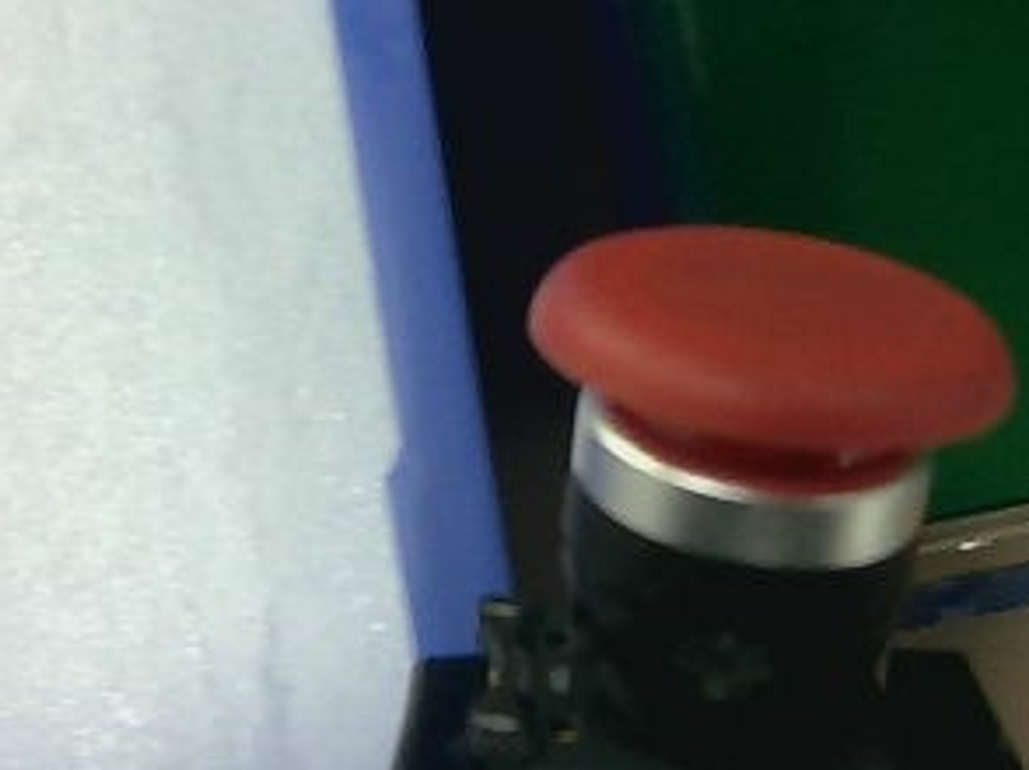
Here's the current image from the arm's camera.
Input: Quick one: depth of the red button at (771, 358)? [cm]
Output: Somewhere near 13.3 centimetres.
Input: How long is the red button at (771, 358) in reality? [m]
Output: I'd say 0.043 metres.
